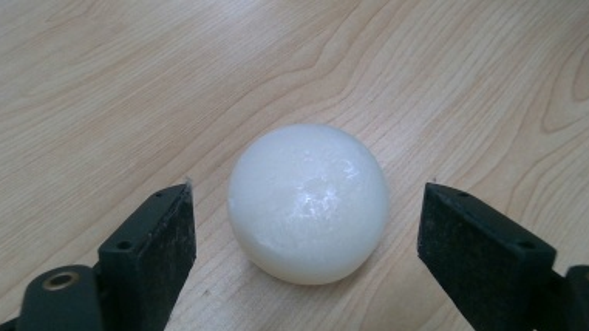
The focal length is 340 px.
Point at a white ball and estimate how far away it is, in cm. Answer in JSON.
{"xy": [306, 186], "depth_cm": 13.0}
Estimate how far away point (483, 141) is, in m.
0.17
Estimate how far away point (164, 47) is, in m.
0.21
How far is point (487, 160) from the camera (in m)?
0.17
